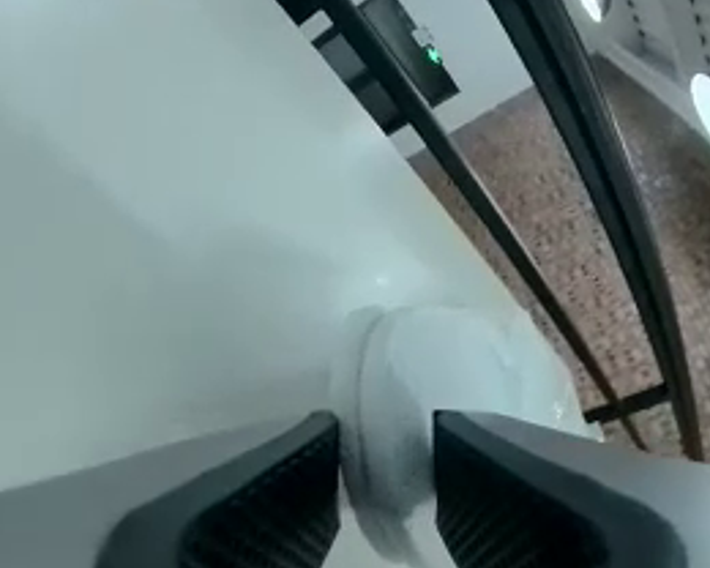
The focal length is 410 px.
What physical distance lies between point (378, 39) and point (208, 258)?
43.5 centimetres

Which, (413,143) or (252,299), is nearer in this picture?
(252,299)

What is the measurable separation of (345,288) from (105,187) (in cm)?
12.2

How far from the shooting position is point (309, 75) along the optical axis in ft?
0.855

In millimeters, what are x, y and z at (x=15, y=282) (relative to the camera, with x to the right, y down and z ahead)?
(-87, 3, 92)

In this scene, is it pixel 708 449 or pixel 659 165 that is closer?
pixel 708 449

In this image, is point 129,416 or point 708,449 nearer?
point 129,416

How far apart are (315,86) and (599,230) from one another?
3953 millimetres

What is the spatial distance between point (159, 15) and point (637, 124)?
5.112 meters

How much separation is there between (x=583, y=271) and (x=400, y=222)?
365.9cm

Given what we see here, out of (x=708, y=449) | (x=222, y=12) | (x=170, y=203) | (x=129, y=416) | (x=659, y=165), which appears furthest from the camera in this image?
(x=659, y=165)

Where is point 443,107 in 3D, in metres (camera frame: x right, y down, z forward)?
(1.408, -2.804, 6.071)

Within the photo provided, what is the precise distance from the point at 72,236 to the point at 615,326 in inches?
138.02

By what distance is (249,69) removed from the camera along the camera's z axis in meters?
0.206

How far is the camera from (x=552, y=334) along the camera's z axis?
325.2 centimetres

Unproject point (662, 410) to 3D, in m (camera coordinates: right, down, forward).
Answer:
(2.003, 0.921, 2.329)

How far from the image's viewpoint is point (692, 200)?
2.885 meters

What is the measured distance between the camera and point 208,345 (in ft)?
0.442

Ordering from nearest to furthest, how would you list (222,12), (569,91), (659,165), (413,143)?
(222,12) < (569,91) < (659,165) < (413,143)

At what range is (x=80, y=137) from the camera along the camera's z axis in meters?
0.116

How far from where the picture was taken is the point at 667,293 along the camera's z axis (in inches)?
28.75

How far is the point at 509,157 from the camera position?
498.0 cm

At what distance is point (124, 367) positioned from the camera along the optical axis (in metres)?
0.111
